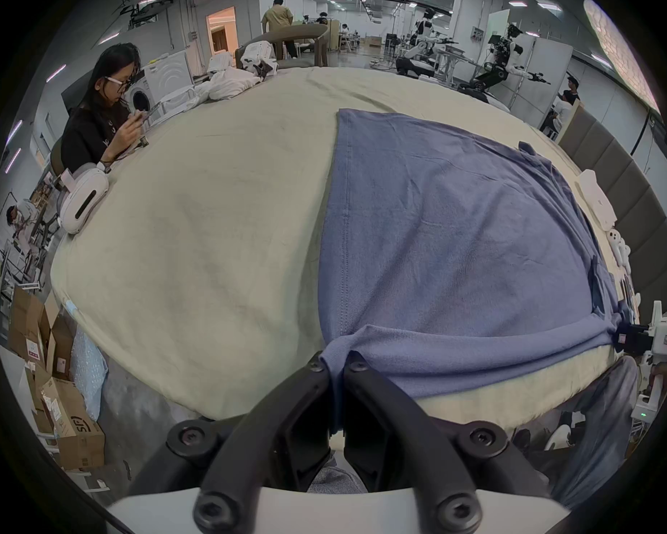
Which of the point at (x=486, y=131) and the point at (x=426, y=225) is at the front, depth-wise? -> point at (x=426, y=225)
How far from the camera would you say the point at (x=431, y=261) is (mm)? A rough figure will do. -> 174
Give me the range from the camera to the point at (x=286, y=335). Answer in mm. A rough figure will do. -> 146
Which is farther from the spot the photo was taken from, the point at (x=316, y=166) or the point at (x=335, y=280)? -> point at (x=316, y=166)
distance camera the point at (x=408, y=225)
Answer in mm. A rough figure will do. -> 189
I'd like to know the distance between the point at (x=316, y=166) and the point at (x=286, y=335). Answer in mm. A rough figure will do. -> 198
